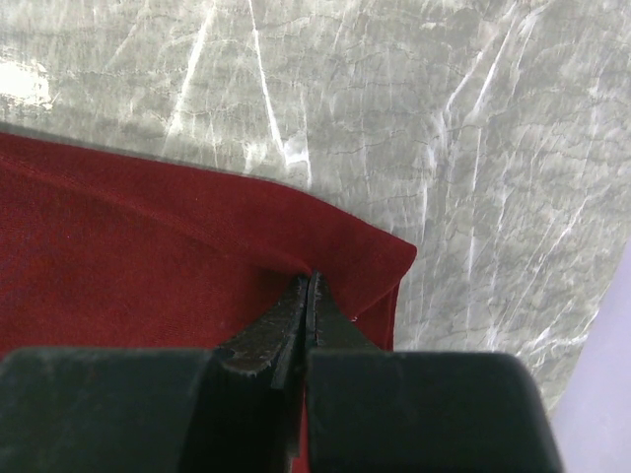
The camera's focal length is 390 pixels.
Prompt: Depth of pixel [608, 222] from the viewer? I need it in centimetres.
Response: 20.9 cm

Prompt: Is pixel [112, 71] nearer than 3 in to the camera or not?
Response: No

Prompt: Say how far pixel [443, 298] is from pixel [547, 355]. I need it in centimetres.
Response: 9.6 cm

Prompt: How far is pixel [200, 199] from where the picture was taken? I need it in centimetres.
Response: 13.6 cm

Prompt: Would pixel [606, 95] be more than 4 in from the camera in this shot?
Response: Yes

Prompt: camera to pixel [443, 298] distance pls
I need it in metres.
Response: 0.186 m

